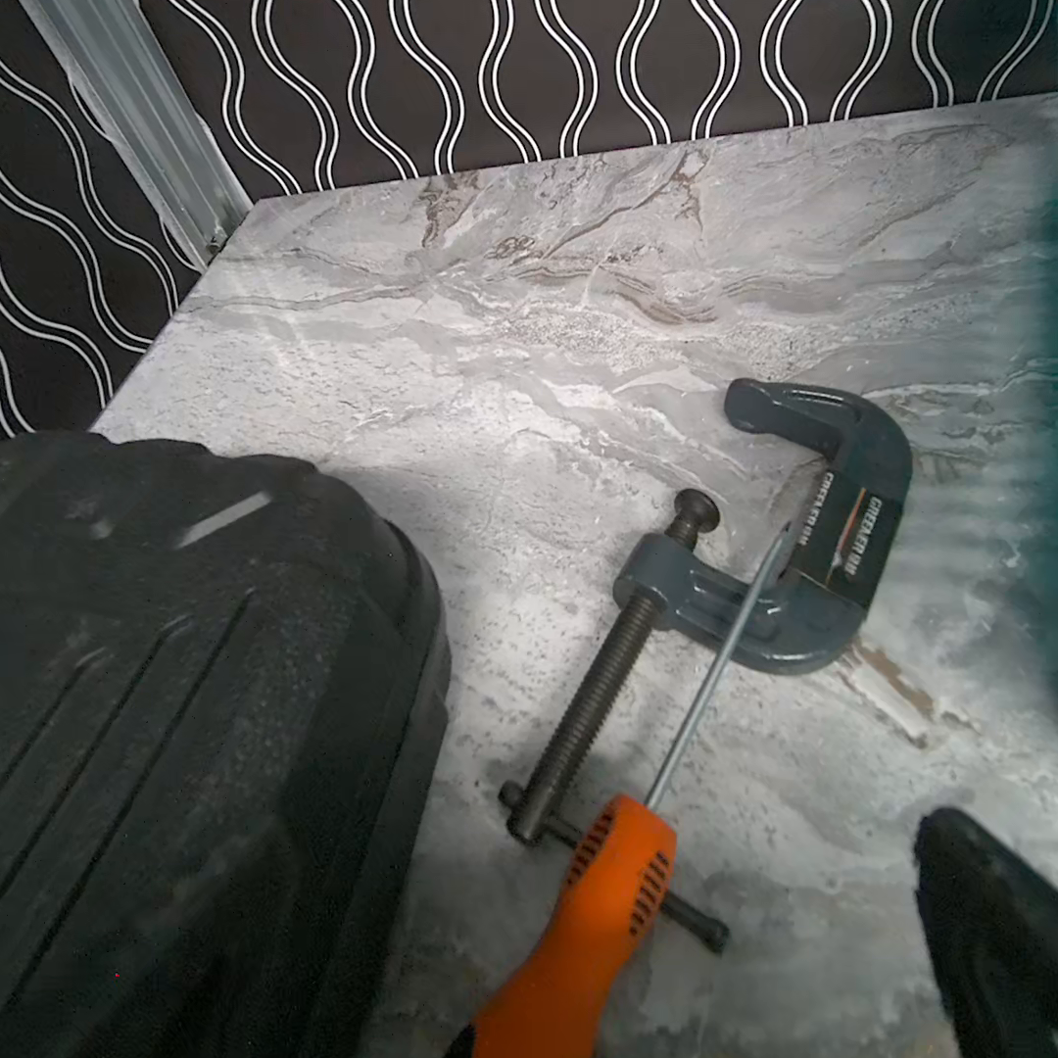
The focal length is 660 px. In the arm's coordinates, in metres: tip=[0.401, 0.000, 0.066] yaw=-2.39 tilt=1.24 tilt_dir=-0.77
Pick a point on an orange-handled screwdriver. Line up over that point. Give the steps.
Orange-handled screwdriver: pixel (519, 1053)
Where the gripper would land: (636, 916)
Error right in the picture ≈ -0.021 m
Error up in the picture ≈ -0.018 m
Picture right, in the arm's axes = (cos(yaw), sin(yaw)) = (cos(-2.39), sin(-2.39)) = (-0.731, -0.683)
Picture up, in the arm's axes = (-sin(yaw), cos(yaw)) = (0.683, -0.731)
Move = error right · picture right + error up · picture up = -0.021 · (-0.731, -0.683) + (-0.018) · (0.683, -0.731) = (0.003, 0.028) m
New position = tip + move = (0.401, 0.000) + (0.003, 0.028) = (0.404, 0.028) m
Length of the move = √(0.003² + 0.028²) = 0.028 m
Lined up before the move (within 0.02 m)? 0.028 ≥ 0.02, so no
